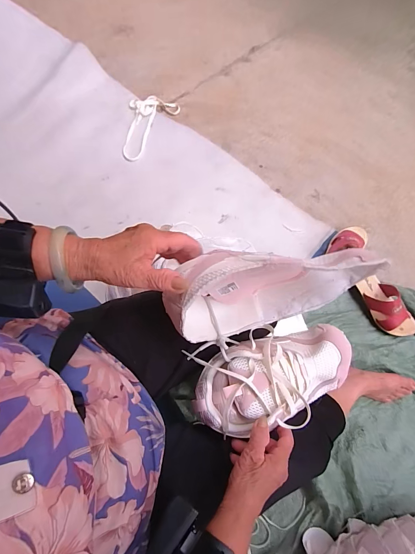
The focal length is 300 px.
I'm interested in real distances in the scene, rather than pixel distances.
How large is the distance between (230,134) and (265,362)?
88.0 centimetres

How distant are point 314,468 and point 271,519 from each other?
35.0 centimetres

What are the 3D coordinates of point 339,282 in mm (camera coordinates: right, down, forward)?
(162, 19, 370)

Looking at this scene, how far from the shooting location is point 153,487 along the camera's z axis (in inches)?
12.06

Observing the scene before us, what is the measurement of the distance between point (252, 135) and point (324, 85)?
0.304 meters

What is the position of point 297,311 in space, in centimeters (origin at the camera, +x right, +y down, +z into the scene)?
(12.1, 5.8, 39.5)

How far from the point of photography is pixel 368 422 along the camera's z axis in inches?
26.49

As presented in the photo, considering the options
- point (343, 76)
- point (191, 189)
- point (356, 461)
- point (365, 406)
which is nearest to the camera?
point (356, 461)

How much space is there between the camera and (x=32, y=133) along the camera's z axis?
43.32 inches

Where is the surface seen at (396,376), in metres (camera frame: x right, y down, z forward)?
(0.472, 0.262, 0.688)

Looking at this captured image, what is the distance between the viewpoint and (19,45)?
122.2 cm

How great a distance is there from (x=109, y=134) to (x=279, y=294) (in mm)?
896

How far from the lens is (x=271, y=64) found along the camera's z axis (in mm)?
1186

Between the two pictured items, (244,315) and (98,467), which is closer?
(98,467)

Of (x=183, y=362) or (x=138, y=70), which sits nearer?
(x=183, y=362)

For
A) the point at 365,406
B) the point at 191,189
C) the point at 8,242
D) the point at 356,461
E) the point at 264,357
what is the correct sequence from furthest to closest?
1. the point at 191,189
2. the point at 365,406
3. the point at 356,461
4. the point at 264,357
5. the point at 8,242

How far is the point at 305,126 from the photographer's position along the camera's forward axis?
42.11 inches

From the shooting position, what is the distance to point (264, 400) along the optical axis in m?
0.354

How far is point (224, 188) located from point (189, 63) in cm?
48.0

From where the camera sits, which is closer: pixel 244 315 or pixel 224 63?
pixel 244 315

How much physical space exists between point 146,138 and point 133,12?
1.631ft

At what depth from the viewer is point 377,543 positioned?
474mm

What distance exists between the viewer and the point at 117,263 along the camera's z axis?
0.299m
